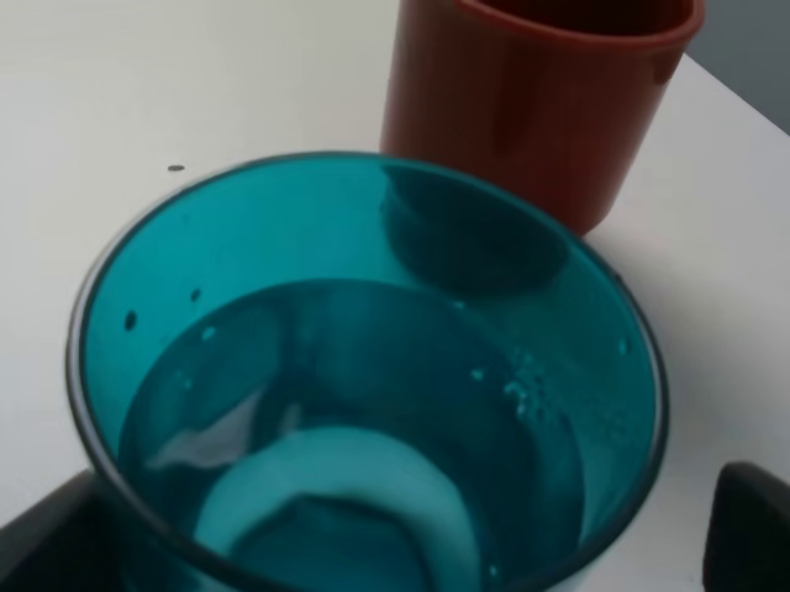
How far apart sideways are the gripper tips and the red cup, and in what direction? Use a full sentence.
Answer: The arm's lateral step to align the jaws with the red cup is 32 mm to the right.
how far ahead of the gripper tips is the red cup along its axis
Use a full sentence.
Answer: The gripper's remaining advance to be level with the red cup is 89 mm.
